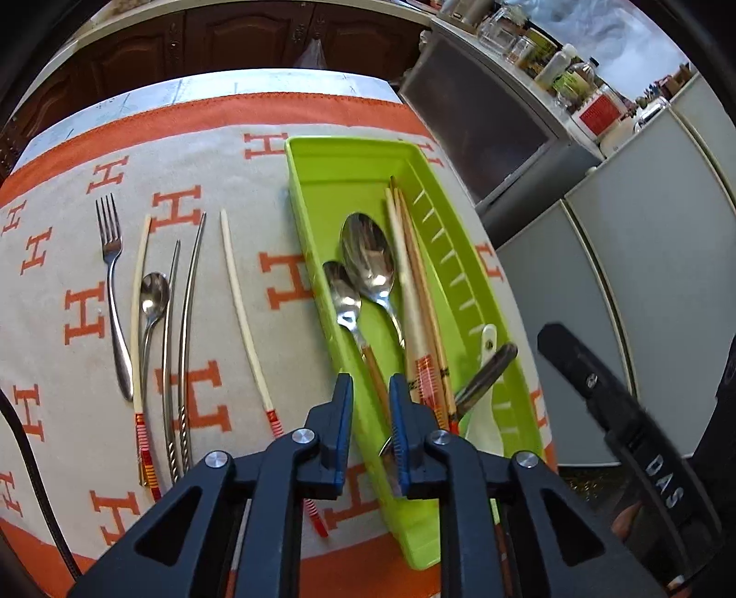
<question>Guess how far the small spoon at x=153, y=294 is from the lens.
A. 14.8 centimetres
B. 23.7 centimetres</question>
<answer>A</answer>
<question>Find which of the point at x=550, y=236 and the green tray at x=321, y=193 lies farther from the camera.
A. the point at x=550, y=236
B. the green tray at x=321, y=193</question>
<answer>A</answer>
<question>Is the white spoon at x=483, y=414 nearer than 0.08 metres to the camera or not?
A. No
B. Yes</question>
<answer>A</answer>
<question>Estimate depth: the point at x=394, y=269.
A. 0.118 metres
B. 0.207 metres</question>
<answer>B</answer>
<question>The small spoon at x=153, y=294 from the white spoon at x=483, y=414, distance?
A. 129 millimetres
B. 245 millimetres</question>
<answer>B</answer>
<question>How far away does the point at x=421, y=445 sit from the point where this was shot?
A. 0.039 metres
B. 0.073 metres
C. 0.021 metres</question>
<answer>B</answer>
